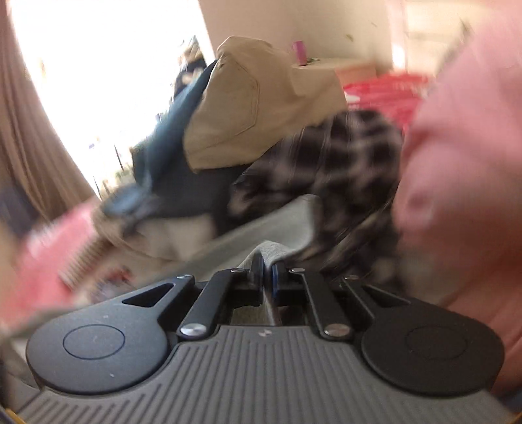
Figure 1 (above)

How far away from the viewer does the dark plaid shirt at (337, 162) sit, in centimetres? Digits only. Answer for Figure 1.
25
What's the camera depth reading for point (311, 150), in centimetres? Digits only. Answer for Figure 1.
25
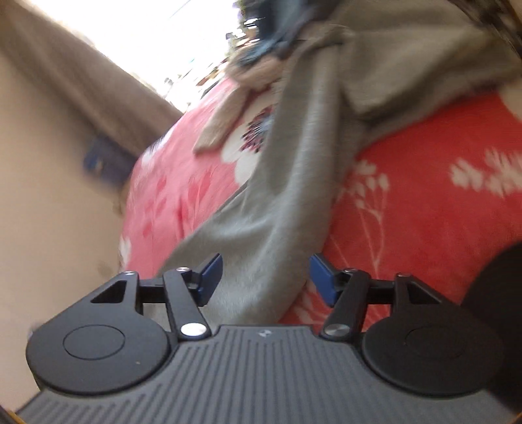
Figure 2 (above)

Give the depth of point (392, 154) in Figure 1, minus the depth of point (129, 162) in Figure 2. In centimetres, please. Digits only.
-136
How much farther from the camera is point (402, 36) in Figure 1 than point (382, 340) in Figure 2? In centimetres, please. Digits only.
68
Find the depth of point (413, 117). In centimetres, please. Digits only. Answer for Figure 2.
20
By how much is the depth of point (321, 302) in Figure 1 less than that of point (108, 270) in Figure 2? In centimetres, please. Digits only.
119
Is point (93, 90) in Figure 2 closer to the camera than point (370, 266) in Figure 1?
no
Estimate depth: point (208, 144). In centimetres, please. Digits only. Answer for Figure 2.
50
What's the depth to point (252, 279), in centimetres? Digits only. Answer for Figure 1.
10
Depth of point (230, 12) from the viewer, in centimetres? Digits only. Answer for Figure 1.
122
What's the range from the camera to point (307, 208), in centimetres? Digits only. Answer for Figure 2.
20
